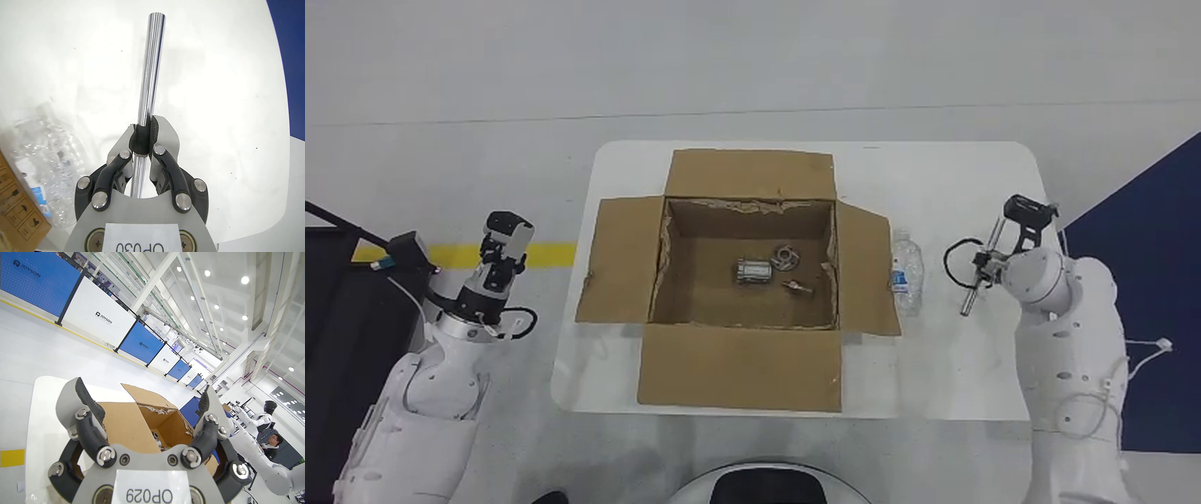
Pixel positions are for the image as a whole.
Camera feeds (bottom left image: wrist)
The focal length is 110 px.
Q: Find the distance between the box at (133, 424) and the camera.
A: ~27.0 centimetres
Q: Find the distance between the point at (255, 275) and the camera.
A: ~356.7 centimetres
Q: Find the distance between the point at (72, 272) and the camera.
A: ~178.9 centimetres
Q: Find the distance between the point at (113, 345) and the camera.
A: ~308.9 centimetres
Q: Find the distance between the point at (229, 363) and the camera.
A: ~672.7 centimetres
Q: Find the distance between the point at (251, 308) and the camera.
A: ~490.7 centimetres
